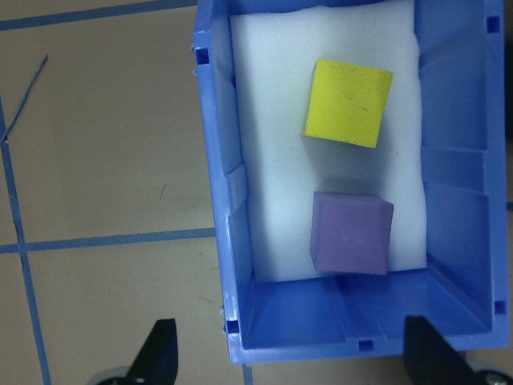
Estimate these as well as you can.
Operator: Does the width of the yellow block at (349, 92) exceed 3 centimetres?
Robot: Yes.
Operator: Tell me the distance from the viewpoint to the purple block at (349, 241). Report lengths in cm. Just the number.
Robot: 31
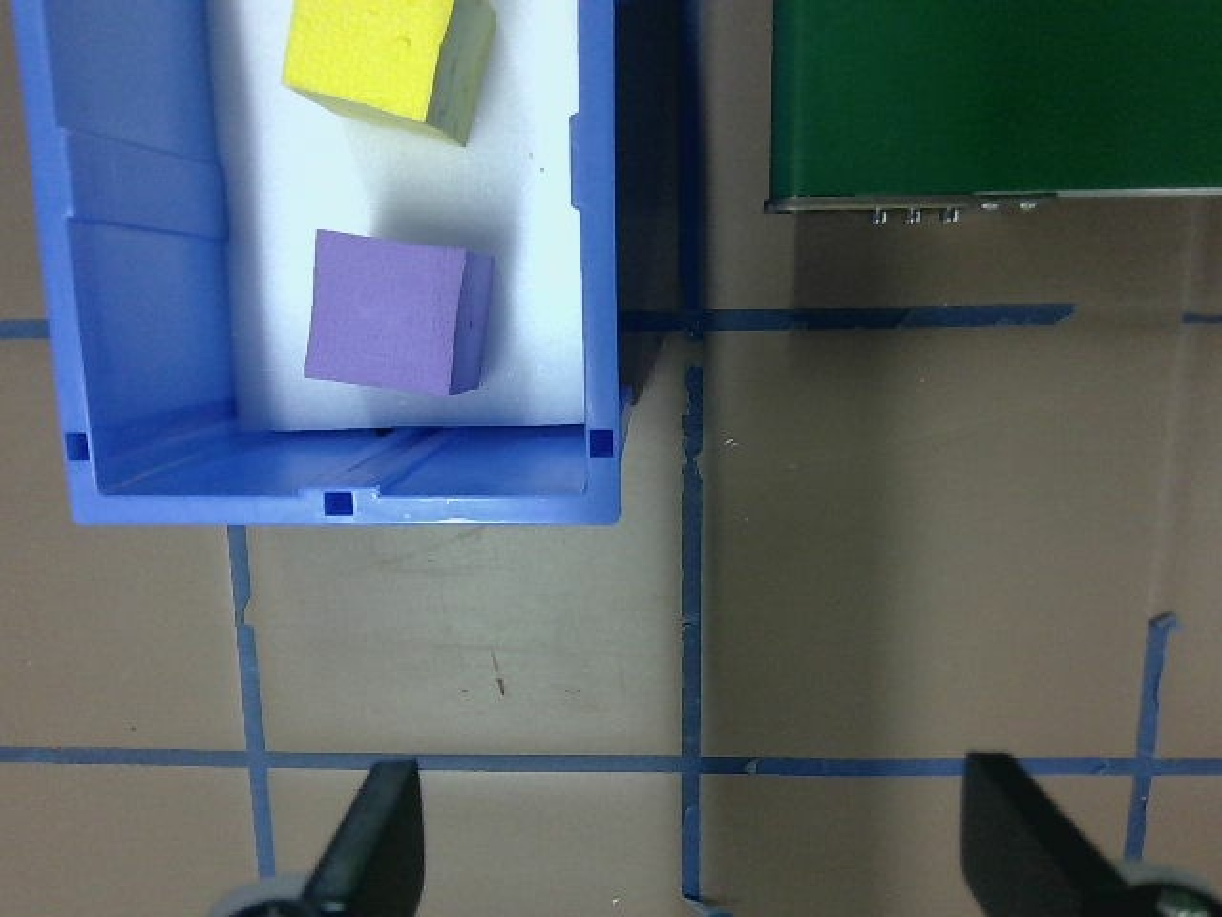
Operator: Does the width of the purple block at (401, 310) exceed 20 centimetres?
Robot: No.
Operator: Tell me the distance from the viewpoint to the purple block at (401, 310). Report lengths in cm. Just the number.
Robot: 35
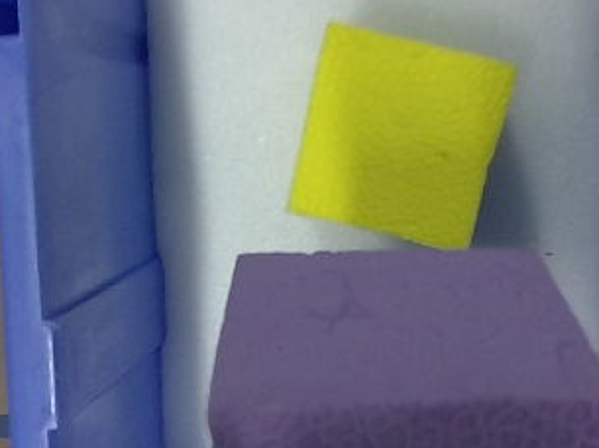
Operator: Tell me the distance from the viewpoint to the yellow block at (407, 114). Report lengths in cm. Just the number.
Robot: 28
